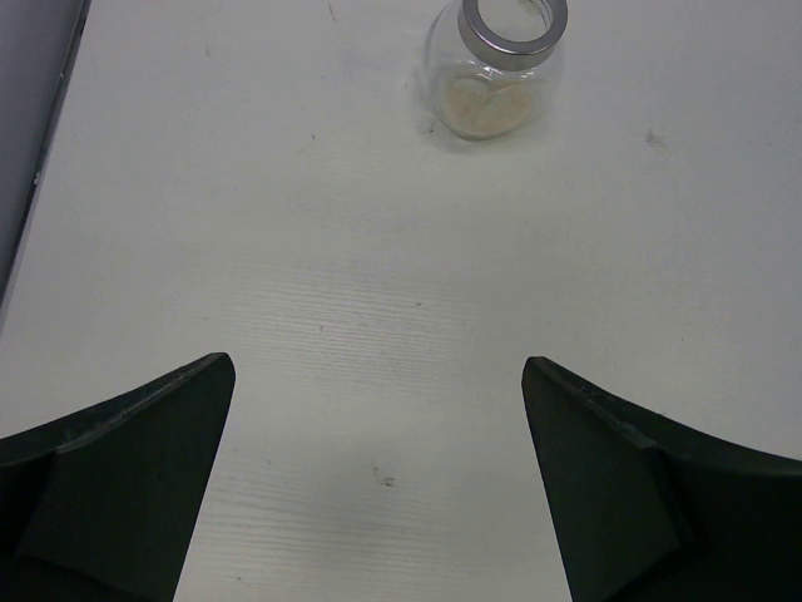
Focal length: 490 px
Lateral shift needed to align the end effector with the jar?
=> Right 6.4 cm
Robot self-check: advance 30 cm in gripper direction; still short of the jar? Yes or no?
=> No
